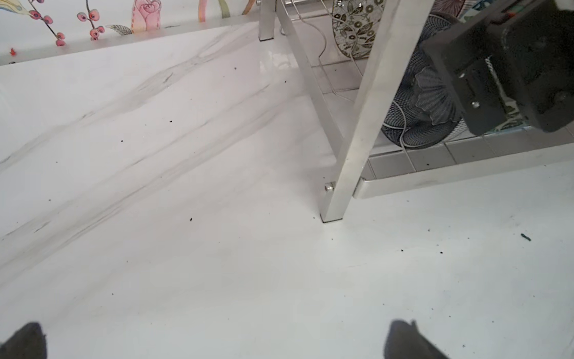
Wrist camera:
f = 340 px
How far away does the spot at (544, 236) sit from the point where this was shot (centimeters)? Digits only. 37.2
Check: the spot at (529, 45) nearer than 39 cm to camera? yes
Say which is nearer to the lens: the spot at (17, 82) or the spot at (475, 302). spot at (475, 302)
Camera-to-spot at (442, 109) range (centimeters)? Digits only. 37.7
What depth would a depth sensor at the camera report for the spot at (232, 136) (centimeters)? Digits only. 39.9
